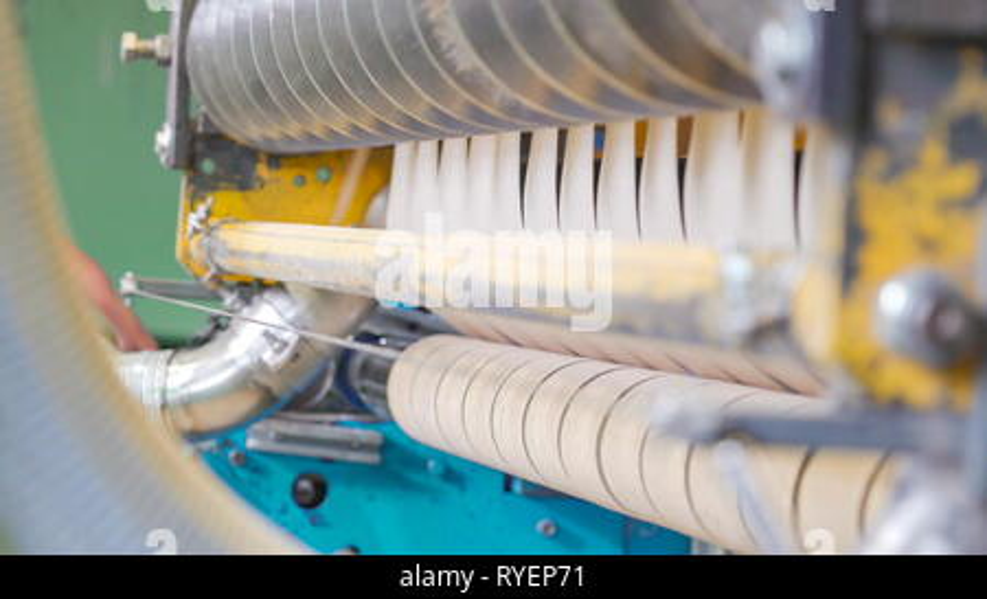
I'd like the distance from the camera to the cylindrical roller shaft at (x=626, y=442). [metres] Leave out the unit.
2.17
